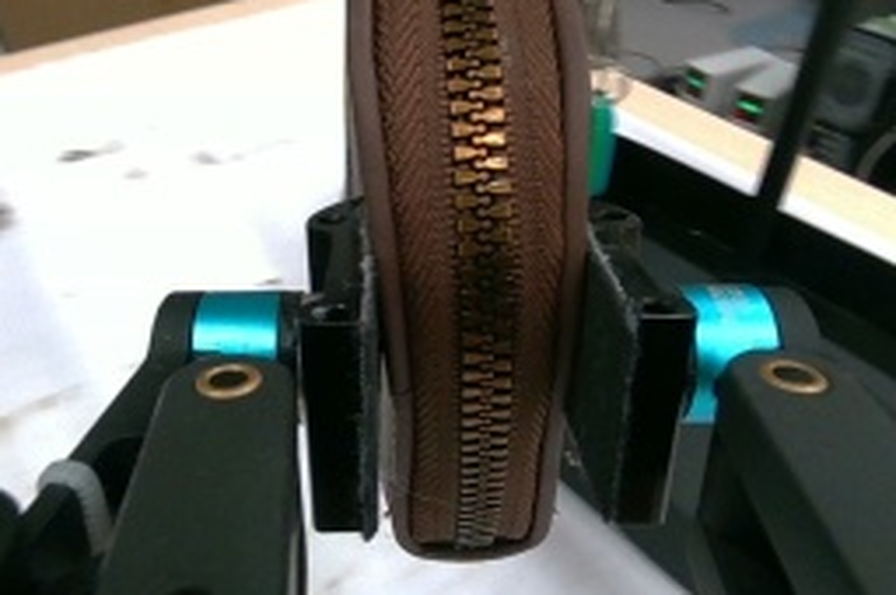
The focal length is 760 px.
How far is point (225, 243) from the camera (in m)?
0.36
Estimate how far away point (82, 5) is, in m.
1.74
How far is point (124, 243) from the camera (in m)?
0.36
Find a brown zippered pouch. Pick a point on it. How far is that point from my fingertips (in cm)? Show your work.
Where the fingertips would meet: pixel (465, 348), depth ≈ 11.2 cm
Brown zippered pouch: pixel (470, 85), depth ≈ 9.0 cm
Forward = object depth − fingertip depth = 9.0 − 11.2 = -2.2 cm
Right of the fingertips ≈ -0.1 cm
Down from the fingertips ≈ -3.2 cm
Distance = √(forward² + right² + down²) = √((-2.2)² + (-0.1)² + (-3.2)²) = 3.9 cm
